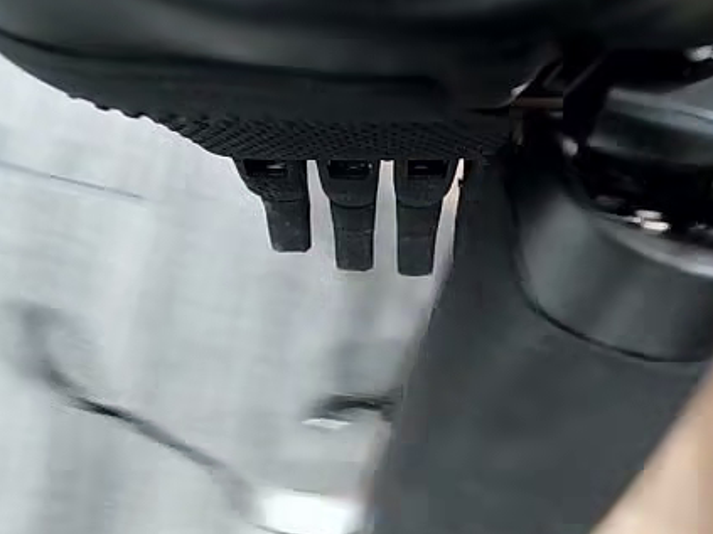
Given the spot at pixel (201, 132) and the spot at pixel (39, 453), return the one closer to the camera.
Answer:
Of the spot at pixel (201, 132) and the spot at pixel (39, 453), the shallower in depth is the spot at pixel (201, 132).
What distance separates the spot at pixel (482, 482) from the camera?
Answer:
The z-distance from the camera to the spot at pixel (482, 482) is 77 mm.
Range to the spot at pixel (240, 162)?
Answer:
The distance from the camera to the spot at pixel (240, 162) is 120 mm.
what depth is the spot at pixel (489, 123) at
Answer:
From the lens, the spot at pixel (489, 123) is about 67 mm away.
